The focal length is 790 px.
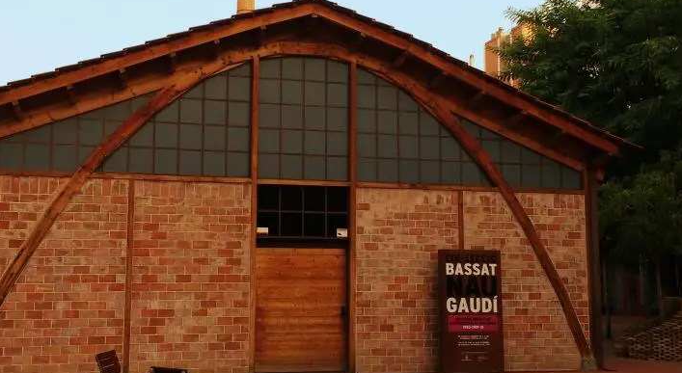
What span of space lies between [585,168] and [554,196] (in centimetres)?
99

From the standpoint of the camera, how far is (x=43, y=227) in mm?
13745

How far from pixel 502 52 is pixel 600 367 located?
1324cm

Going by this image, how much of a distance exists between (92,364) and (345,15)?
8295 millimetres

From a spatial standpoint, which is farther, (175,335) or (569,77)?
(569,77)

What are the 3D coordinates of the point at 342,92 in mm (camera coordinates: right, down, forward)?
(33, -1924, 16092)

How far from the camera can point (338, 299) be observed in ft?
51.1

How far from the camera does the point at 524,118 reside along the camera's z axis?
54.3ft

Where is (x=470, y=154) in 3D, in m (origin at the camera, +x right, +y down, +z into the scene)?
(2.65, -0.65, 16.41)

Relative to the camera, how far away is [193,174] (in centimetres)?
1486

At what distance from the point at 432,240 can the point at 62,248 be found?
23.4 ft

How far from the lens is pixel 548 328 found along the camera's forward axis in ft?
53.3

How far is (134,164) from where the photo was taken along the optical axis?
47.7 feet

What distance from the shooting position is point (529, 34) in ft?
100

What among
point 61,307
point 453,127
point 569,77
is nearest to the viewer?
point 61,307

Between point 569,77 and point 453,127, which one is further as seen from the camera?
point 569,77

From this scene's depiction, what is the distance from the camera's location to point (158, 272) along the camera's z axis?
566 inches

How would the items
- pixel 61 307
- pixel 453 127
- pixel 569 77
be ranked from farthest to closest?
pixel 569 77 > pixel 453 127 > pixel 61 307

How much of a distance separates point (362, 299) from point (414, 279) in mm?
1138

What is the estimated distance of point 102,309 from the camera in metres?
14.0

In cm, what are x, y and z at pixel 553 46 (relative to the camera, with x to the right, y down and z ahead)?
(666, -440, 2531)

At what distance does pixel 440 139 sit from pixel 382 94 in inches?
59.1
